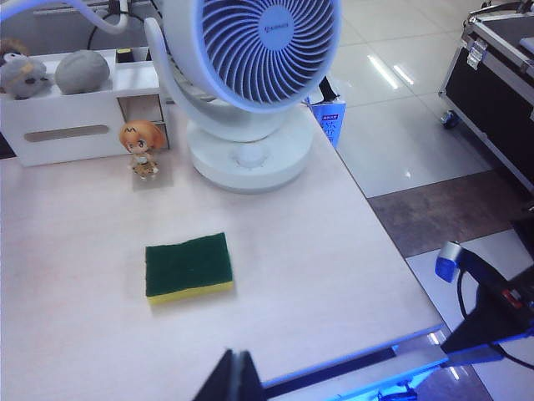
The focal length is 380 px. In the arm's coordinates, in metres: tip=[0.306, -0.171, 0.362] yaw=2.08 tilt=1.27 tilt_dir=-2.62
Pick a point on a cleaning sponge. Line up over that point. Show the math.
Cleaning sponge: pixel (188, 267)
Going straight down, the gripper lands: below the picture
Error right in the picture ≈ -0.106 m
Error up in the picture ≈ 0.222 m
Picture right, in the arm's axes = (cos(yaw), sin(yaw)) = (cos(2.08), sin(2.08)) = (-0.487, 0.873)
Picture up, in the arm's axes = (-sin(yaw), cos(yaw)) = (-0.873, -0.487)
Move = error right × picture right + error up × picture up = -0.106 × (-0.487, 0.873) + 0.222 × (-0.873, -0.487) = (-0.142, -0.201) m
New position = tip + move = (0.306, -0.171) + (-0.142, -0.201) = (0.164, -0.372) m
Length of the move = √((-0.142)² + (-0.201)²) = 0.246 m
Already lined up (within 0.02 m)? 0.246 ≥ 0.02, so no
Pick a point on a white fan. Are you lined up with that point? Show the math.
White fan: pixel (250, 59)
Going straight down, the gripper lands: below the picture
Error right in the picture ≈ -0.026 m
Error up in the picture ≈ 0.379 m
Picture right, in the arm's axes = (cos(yaw), sin(yaw)) = (cos(2.08), sin(2.08)) = (-0.487, 0.873)
Picture up, in the arm's axes = (-sin(yaw), cos(yaw)) = (-0.873, -0.487)
Move = error right × picture right + error up × picture up = -0.026 × (-0.487, 0.873) + 0.379 × (-0.873, -0.487) = (-0.318, -0.207) m
New position = tip + move = (0.306, -0.171) + (-0.318, -0.207) = (-0.012, -0.378) m
Length of the move = √((-0.318)² + (-0.207)²) = 0.379 m
Lined up (within 0.02 m)? 0.379 ≥ 0.02, so no
